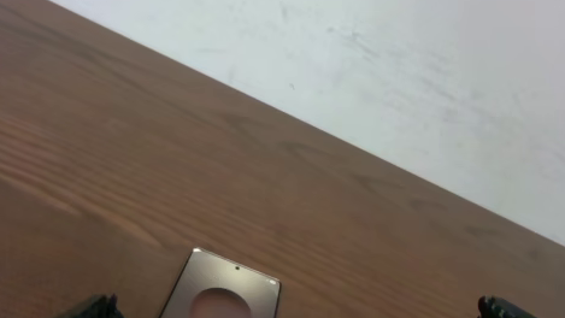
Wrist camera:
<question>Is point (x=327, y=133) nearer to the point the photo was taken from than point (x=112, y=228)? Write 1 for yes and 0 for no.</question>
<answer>0</answer>
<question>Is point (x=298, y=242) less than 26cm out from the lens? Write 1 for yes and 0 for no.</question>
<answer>0</answer>
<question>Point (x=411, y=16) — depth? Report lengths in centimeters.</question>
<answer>53.0cm</answer>
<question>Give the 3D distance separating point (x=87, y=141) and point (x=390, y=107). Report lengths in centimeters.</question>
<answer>41.9cm</answer>
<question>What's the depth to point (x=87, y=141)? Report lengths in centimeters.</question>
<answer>36.6cm</answer>
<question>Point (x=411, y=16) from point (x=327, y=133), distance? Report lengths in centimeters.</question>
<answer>20.7cm</answer>
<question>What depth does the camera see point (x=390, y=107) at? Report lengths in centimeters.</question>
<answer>59.8cm</answer>
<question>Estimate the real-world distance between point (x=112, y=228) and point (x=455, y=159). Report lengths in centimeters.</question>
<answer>54.4cm</answer>
